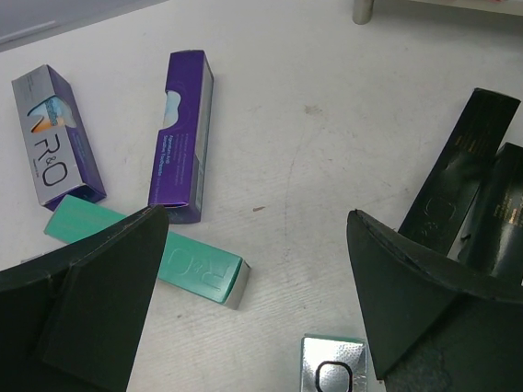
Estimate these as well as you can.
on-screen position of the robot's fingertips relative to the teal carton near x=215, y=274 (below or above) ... above
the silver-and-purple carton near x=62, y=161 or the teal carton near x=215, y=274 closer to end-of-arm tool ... the teal carton
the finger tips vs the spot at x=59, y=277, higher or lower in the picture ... higher
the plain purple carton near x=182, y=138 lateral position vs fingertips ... left: 8.1 cm
